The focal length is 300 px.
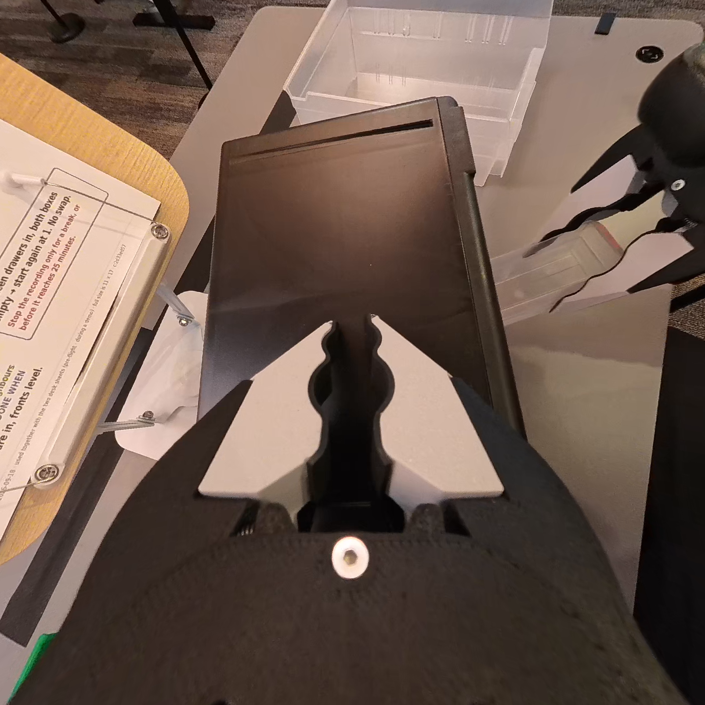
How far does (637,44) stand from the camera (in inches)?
17.42

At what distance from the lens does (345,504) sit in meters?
0.13

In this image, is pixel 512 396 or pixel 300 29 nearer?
pixel 512 396

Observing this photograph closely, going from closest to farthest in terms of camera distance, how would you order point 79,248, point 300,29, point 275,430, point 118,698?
point 118,698, point 275,430, point 79,248, point 300,29

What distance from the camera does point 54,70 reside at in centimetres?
183.6

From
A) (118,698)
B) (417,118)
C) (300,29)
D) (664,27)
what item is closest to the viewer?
(118,698)

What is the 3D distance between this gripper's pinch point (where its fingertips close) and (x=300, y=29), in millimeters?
735

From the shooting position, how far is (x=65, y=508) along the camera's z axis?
1.221 feet

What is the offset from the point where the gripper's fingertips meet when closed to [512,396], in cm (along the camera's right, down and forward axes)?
(7.4, 3.6, -1.4)

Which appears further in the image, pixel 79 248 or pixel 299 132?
pixel 79 248

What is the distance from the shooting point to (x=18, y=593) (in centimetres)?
35.2

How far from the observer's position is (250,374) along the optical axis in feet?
0.51

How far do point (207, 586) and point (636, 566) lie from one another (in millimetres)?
407

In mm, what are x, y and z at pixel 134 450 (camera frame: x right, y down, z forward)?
(-276, 125, 376)

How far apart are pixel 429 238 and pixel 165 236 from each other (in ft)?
0.70

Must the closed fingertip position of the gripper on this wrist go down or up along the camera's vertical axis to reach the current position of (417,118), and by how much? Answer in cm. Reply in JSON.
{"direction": "up", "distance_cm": 13.2}

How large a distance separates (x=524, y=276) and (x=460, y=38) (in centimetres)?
39.4

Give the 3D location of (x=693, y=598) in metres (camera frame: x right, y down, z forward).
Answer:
(0.310, 0.224, 0.269)

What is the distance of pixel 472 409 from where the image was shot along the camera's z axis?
83mm

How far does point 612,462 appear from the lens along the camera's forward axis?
1.000 feet

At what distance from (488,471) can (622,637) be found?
29mm

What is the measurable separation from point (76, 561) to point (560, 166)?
2.615ft

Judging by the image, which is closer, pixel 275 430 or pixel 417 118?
pixel 275 430

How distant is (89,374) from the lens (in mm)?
210

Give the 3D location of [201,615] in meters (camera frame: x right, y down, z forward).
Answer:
(-0.022, 0.038, 0.043)

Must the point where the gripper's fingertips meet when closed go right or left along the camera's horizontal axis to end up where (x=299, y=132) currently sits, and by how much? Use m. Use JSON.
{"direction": "left", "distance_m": 0.036}
